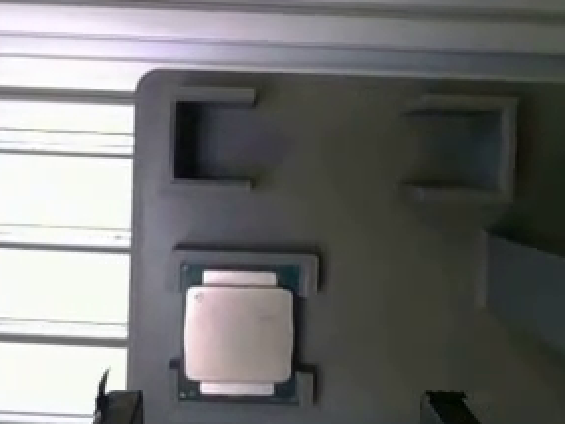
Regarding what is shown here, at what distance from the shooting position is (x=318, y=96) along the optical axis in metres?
0.31

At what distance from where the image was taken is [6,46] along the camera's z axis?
0.31 metres

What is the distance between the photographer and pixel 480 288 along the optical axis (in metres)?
0.33

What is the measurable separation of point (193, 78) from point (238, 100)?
0.04 meters

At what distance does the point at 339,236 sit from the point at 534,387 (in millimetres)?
101

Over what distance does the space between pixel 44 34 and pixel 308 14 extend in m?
0.11

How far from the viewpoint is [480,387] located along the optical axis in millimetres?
329

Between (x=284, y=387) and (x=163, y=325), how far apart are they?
0.05 metres

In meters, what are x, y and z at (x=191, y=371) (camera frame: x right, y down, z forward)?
(-0.036, 0.062, 0.305)

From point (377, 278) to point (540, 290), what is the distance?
0.07m

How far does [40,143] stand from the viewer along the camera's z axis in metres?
0.32

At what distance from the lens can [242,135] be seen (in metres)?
0.31

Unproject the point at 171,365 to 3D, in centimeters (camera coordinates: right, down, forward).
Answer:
(-4.5, 6.1, 31.5)

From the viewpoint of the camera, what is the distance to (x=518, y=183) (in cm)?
32.1

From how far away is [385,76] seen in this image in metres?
0.32

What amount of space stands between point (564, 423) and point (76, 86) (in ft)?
0.80

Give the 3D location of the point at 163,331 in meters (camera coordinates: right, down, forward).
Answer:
(-0.048, 0.048, 0.317)

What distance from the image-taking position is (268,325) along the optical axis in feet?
1.00
